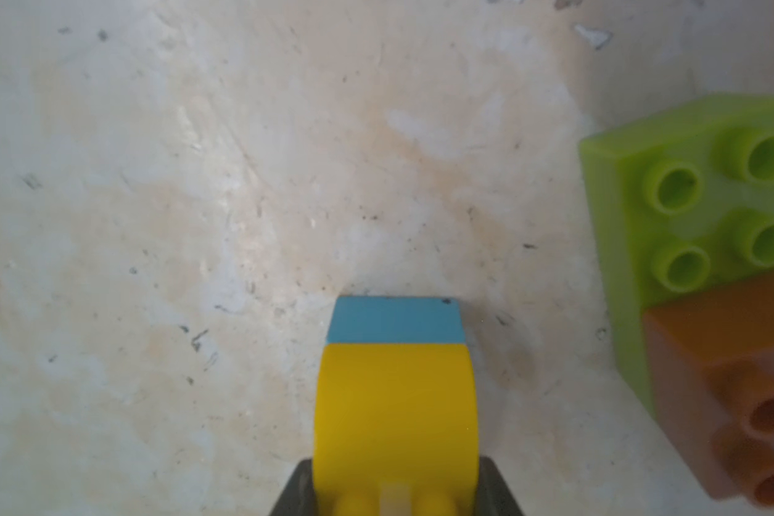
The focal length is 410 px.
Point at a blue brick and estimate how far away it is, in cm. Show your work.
Pixel: (395, 320)
Opposite edges: (330, 319), (460, 321)
Apparent size = sqrt((460 - 330)^2 + (321 - 319)^2) = 130 px
Actual size: about 3.0 cm
Depth = focal length * actual size / apparent size = 410 * 3.0 / 130 = 9.5 cm
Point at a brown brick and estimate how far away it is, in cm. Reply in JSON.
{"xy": [762, 345], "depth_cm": 7.1}
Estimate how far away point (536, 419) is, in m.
0.121
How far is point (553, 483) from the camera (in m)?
0.129
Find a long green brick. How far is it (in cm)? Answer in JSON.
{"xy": [685, 185], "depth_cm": 7.9}
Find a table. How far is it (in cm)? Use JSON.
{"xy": [136, 126], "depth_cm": 9.6}
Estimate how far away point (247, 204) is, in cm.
10.1
